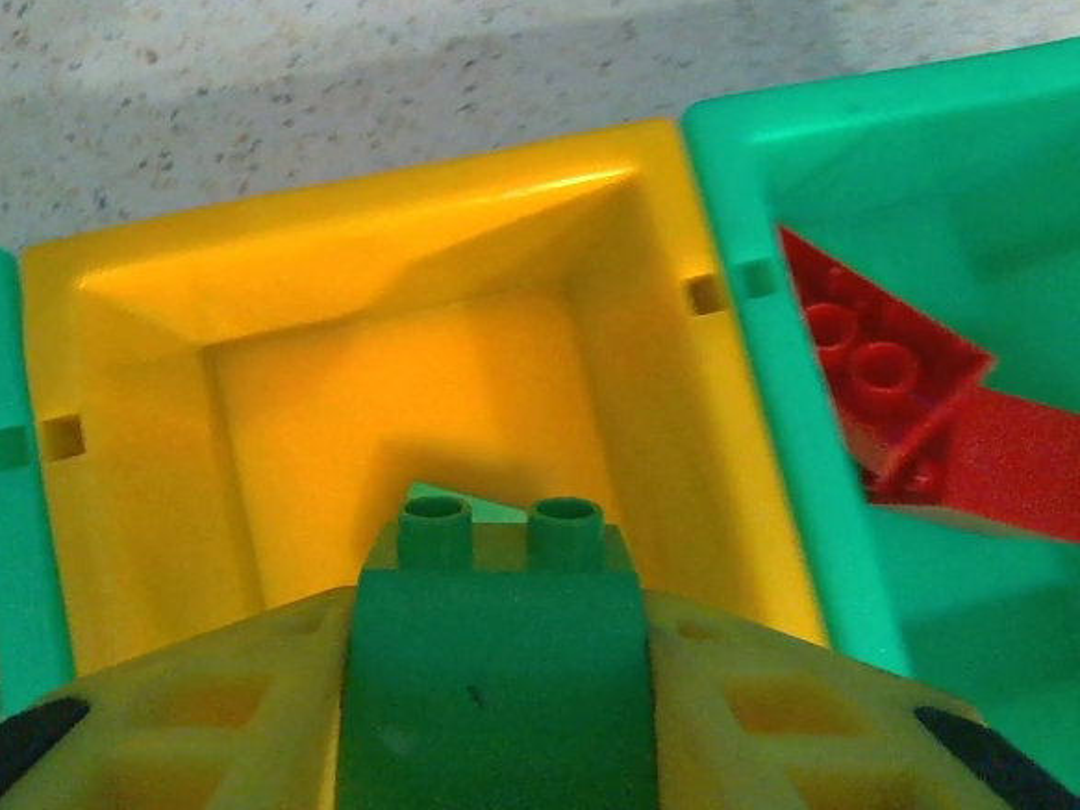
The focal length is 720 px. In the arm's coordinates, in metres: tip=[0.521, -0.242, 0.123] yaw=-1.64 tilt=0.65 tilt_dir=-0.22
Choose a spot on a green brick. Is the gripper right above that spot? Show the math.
Green brick: at (495, 660)
Going straight down, the gripper lands at: (496, 629)
Offset right in the image ~ -0.002 m
Offset up in the image ~ 0.001 m
Image right, in the arm's axes = (cos(yaw), sin(yaw)) = (cos(-1.64), sin(-1.64)) = (-0.069, -0.998)
Image up, in the arm's axes = (-sin(yaw), cos(yaw)) = (0.998, -0.069)
Move = offset right * image right + offset up * image up = -0.002 * (-0.069, -0.998) + 0.001 * (0.998, -0.069) = (0.001, 0.002) m
Target = tip + move = (0.521, -0.242) + (0.001, 0.002) = (0.522, -0.240) m
Length of the move = sqrt(0.001**2 + 0.002**2) = 0.002 m
Lined up (within 0.02 m)? 0.002 < 0.02, so yes
